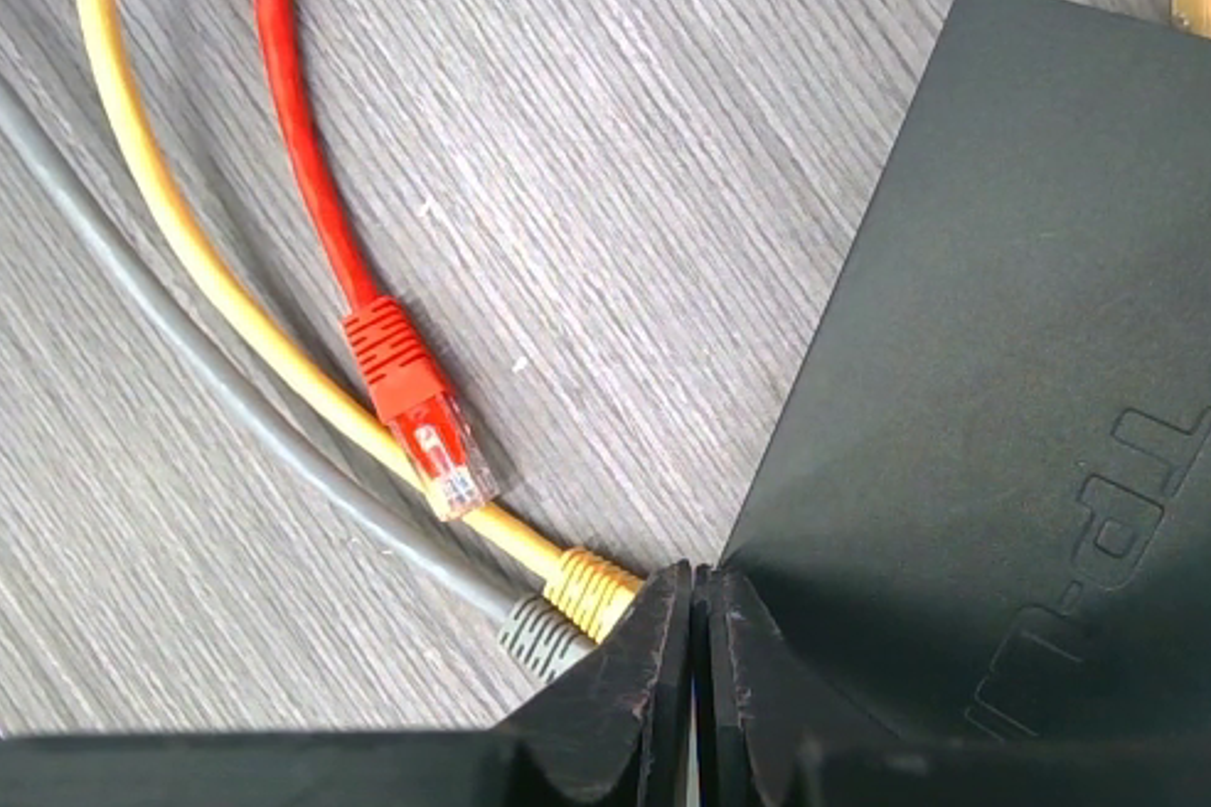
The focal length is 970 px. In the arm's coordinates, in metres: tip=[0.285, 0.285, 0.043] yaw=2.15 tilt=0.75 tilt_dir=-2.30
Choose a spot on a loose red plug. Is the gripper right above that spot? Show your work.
Loose red plug: pixel (429, 434)
Going straight down, the gripper lands at: (737, 554)
Offset right in the picture: about -0.057 m
Offset up in the picture: about 0.021 m
Picture right, in the arm's axes = (cos(yaw), sin(yaw)) = (cos(2.15), sin(2.15)) = (-0.547, 0.837)
Picture up, in the arm's axes = (-sin(yaw), cos(yaw)) = (-0.837, -0.547)
Move = offset right * picture right + offset up * picture up = -0.057 * (-0.547, 0.837) + 0.021 * (-0.837, -0.547) = (0.014, -0.059) m
Goal = tip + move = (0.285, 0.285) + (0.014, -0.059) = (0.299, 0.226) m
Distance to move = sqrt(0.014^2 + (-0.059)^2) = 0.061 m
Lined up (within 0.02 m)? 0.061 >= 0.02, so no
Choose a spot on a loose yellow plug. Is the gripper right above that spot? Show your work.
Loose yellow plug: pixel (584, 591)
Going straight down, the gripper lands at: (737, 554)
Offset right in the picture: about -0.027 m
Offset up in the picture: about -0.007 m
Picture right, in the arm's axes = (cos(yaw), sin(yaw)) = (cos(2.15), sin(2.15)) = (-0.547, 0.837)
Picture up, in the arm's axes = (-sin(yaw), cos(yaw)) = (-0.837, -0.547)
Move = offset right * picture right + offset up * picture up = -0.027 * (-0.547, 0.837) + (-0.007) * (-0.837, -0.547) = (0.021, -0.019) m
Goal = tip + move = (0.285, 0.285) + (0.021, -0.019) = (0.306, 0.266) m
Distance to move = sqrt(0.021^2 + (-0.019)^2) = 0.028 m
Lined up (within 0.02 m)? 0.028 >= 0.02, so no
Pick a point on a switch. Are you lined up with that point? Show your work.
Switch: pixel (1106, 357)
Going straight down, the gripper lands at: (737, 554)
Offset right in the picture: about 0.056 m
Offset up in the picture: about 0.038 m
Picture right, in the arm's axes = (cos(yaw), sin(yaw)) = (cos(2.15), sin(2.15)) = (-0.547, 0.837)
Picture up, in the arm's axes = (-sin(yaw), cos(yaw)) = (-0.837, -0.547)
Move = offset right * picture right + offset up * picture up = 0.056 * (-0.547, 0.837) + 0.038 * (-0.837, -0.547) = (-0.062, 0.026) m
Goal = tip + move = (0.285, 0.285) + (-0.062, 0.026) = (0.223, 0.311) m
Distance to move = sqrt((-0.062)^2 + 0.026^2) = 0.067 m
Lined up (within 0.02 m)? 0.067 >= 0.02, so no
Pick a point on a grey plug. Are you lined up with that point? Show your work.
Grey plug: pixel (535, 631)
Going straight down, the gripper lands at: (737, 554)
Offset right in the picture: about -0.038 m
Offset up in the picture: about -0.017 m
Picture right, in the arm's axes = (cos(yaw), sin(yaw)) = (cos(2.15), sin(2.15)) = (-0.547, 0.837)
Picture up, in the arm's axes = (-sin(yaw), cos(yaw)) = (-0.837, -0.547)
Move = offset right * picture right + offset up * picture up = -0.038 * (-0.547, 0.837) + (-0.017) * (-0.837, -0.547) = (0.035, -0.023) m
Goal = tip + move = (0.285, 0.285) + (0.035, -0.023) = (0.320, 0.262) m
Distance to move = sqrt(0.035^2 + (-0.023)^2) = 0.042 m
Lined up (within 0.02 m)? 0.042 >= 0.02, so no
